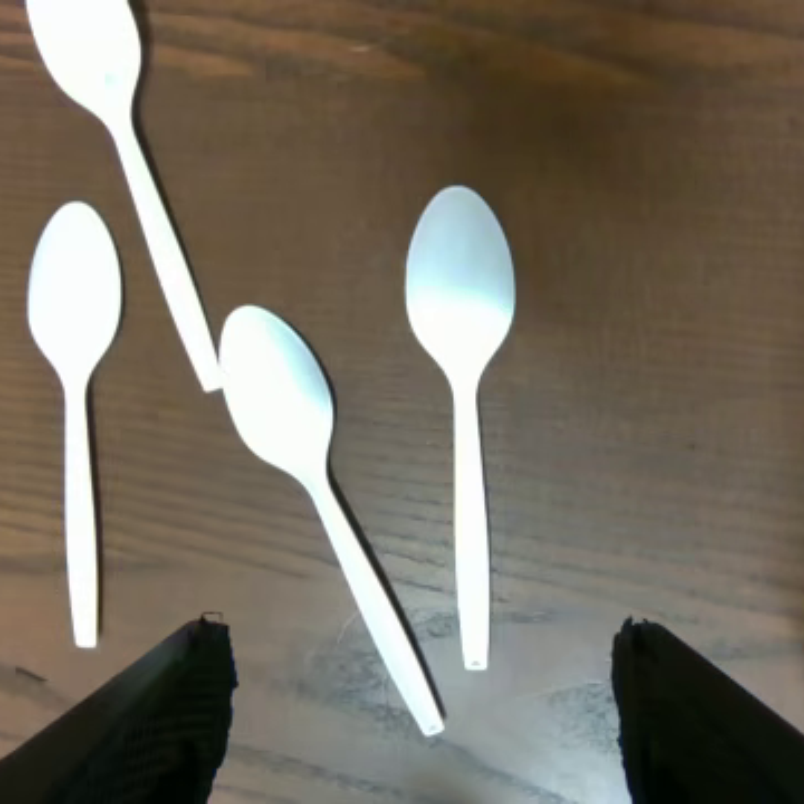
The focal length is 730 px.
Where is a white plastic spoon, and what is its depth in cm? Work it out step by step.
Position in the image: (74, 291)
Edges: (75, 204), (75, 642)
Apparent span = 642 - 204 = 438 px
Physical span: about 16.8 cm
Distance = focal length * physical span / apparent span = 730 * 16.8 / 438 = 28.0 cm
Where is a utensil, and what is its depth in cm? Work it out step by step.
Position in the image: (461, 260)
Edges: (461, 188), (461, 635)
Apparent span = 635 - 188 = 447 px
Physical span: about 15.8 cm
Distance = focal length * physical span / apparent span = 730 * 15.8 / 447 = 25.8 cm
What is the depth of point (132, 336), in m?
0.270
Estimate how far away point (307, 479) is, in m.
0.263
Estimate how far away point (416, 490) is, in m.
0.259
